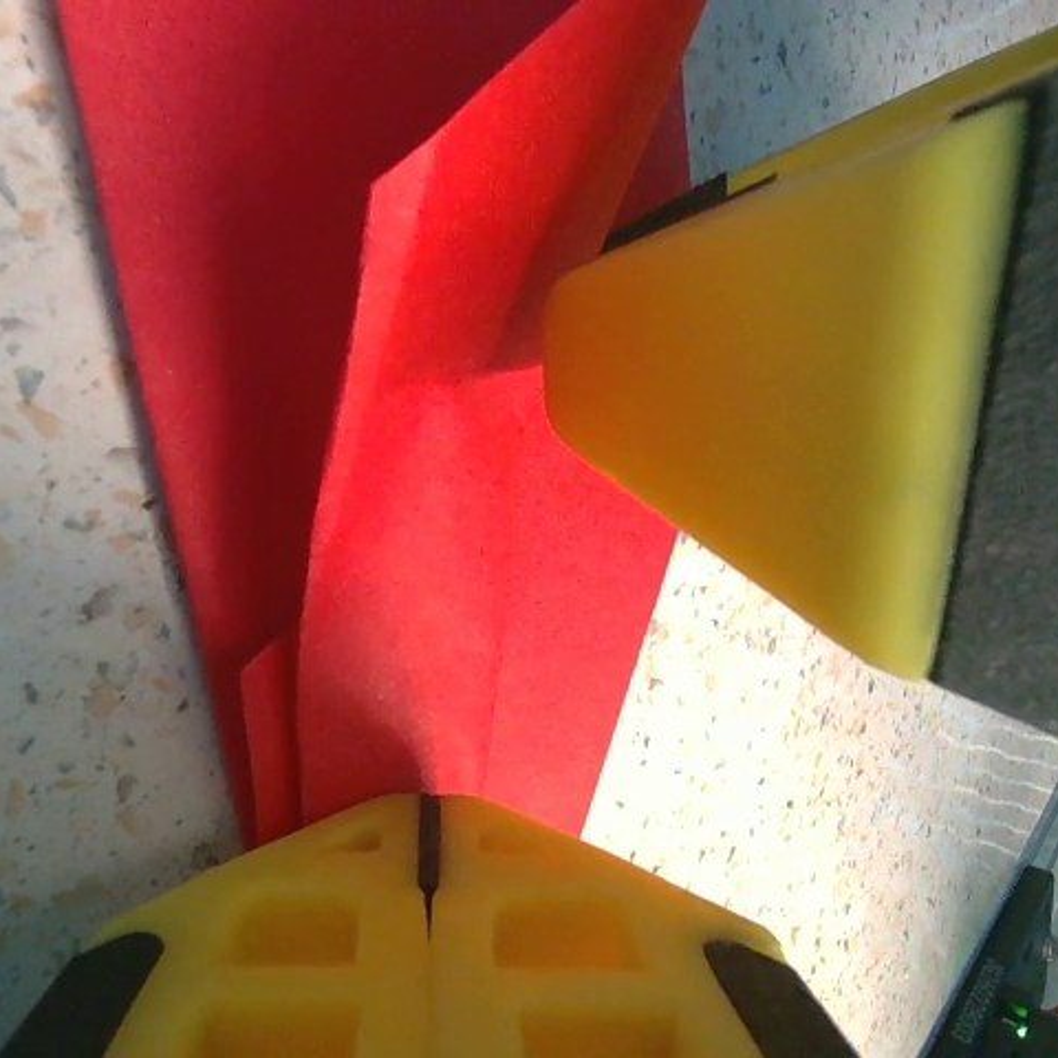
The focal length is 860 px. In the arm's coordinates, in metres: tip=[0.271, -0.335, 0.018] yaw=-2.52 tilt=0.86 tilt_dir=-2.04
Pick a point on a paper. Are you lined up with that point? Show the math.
Paper: pixel (463, 554)
Going straight down, the gripper lands at: (386, 821)
Gap right in the picture ≈ 0.006 m
Gap up in the picture ≈ 0.032 m
Picture right, in the arm's axes = (cos(yaw), sin(yaw)) = (cos(-2.52), sin(-2.52)) = (-0.813, -0.582)
Picture up, in the arm's axes = (-sin(yaw), cos(yaw)) = (0.582, -0.813)
Move = gap right × picture right + gap up × picture up = 0.006 × (-0.813, -0.582) + 0.032 × (0.582, -0.813) = (0.014, -0.030) m
Goal = tip + move = (0.271, -0.335) + (0.014, -0.030) = (0.285, -0.365) m
Distance to move = √(0.014² + (-0.030)²) = 0.033 m
Lined up (within 0.02 m)? 0.033 ≥ 0.02, so no
